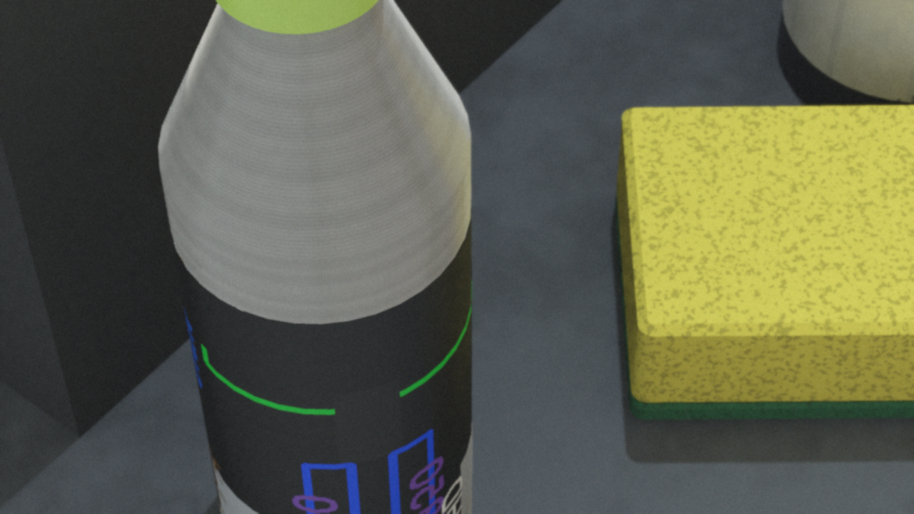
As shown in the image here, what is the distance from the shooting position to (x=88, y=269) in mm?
442

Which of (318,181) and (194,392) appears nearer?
(318,181)

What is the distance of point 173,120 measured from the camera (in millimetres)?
356

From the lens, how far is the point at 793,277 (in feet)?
1.500

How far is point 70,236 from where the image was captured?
1.410 ft

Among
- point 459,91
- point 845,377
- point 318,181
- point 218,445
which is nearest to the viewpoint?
point 318,181

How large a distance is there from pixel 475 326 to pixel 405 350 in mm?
120

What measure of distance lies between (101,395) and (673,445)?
13.3cm

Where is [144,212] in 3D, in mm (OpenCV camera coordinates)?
(-69, -10, 448)

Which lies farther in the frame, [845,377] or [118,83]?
[845,377]

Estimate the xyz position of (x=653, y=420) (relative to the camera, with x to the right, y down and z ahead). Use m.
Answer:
(0.046, 0.038, 0.475)

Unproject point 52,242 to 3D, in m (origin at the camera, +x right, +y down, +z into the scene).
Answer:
(-0.084, -0.003, 0.426)

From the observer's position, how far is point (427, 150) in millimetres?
349

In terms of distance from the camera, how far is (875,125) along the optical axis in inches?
19.16

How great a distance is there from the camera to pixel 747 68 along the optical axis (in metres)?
0.548

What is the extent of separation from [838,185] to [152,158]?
0.158m

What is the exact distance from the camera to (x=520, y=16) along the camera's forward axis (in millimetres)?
549

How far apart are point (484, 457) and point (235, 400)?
9.6 cm

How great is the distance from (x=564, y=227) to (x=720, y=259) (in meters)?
0.062

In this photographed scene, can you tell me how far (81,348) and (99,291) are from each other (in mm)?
15

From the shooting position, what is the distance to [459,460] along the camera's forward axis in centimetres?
42.2

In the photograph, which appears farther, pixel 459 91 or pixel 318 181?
pixel 459 91

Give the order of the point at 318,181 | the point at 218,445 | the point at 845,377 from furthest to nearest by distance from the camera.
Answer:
the point at 845,377
the point at 218,445
the point at 318,181
